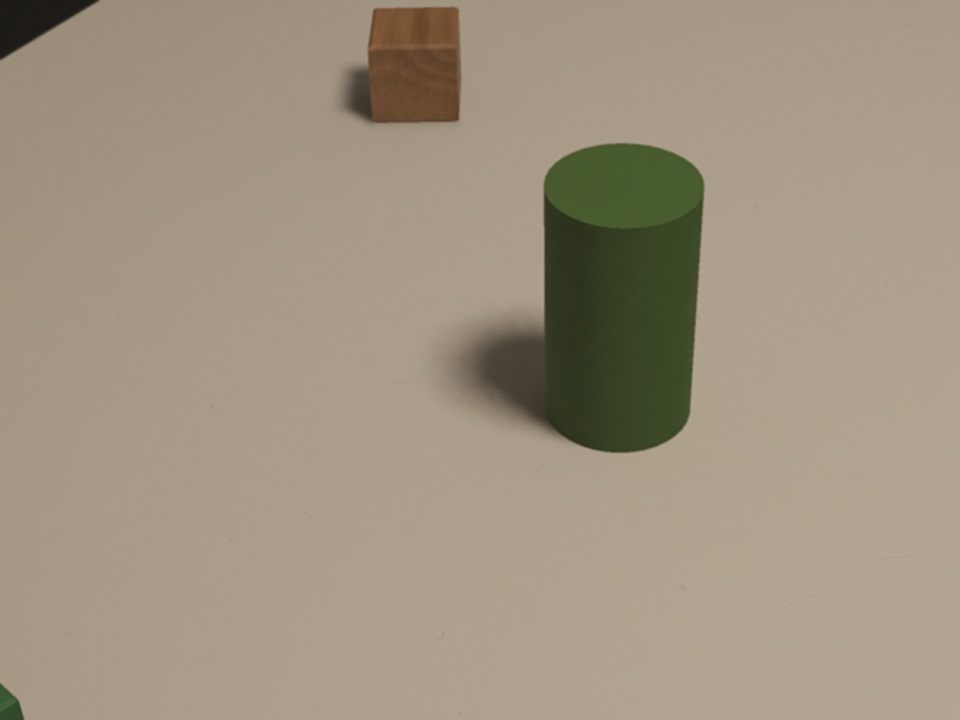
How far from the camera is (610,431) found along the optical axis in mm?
516

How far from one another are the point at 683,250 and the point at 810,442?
82 mm

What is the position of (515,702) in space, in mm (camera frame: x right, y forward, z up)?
(9, 444, -90)

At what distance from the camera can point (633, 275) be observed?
18.91 inches

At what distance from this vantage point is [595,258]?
479mm

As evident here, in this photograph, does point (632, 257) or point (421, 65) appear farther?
point (421, 65)

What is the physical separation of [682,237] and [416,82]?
0.222 m

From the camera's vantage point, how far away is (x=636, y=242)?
0.473 m

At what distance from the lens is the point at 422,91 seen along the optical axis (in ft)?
2.213

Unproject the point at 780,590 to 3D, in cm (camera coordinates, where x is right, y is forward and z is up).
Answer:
(8.4, 47.3, -6.4)

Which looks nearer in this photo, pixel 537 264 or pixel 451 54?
pixel 537 264

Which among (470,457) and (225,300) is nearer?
(470,457)

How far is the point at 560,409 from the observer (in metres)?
0.523

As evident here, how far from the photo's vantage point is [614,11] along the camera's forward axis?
75.8cm

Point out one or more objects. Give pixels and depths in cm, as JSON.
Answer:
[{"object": "block", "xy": [415, 64], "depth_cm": 66.7}]

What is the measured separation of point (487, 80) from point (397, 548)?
0.921 feet

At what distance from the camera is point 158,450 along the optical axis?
20.79 inches

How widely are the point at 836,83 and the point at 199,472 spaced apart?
1.086ft
